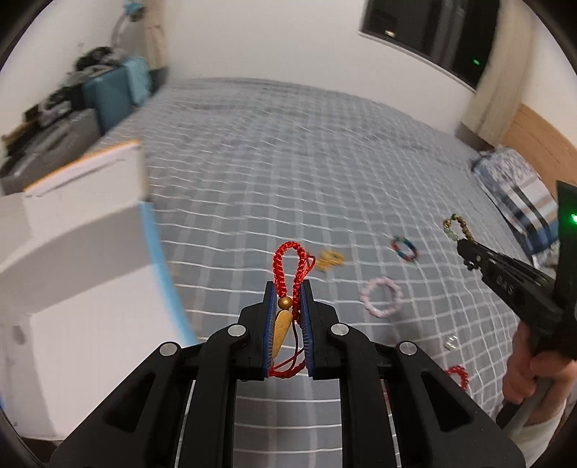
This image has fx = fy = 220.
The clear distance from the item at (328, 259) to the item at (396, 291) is 55 millimeters.
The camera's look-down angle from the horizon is 47°.
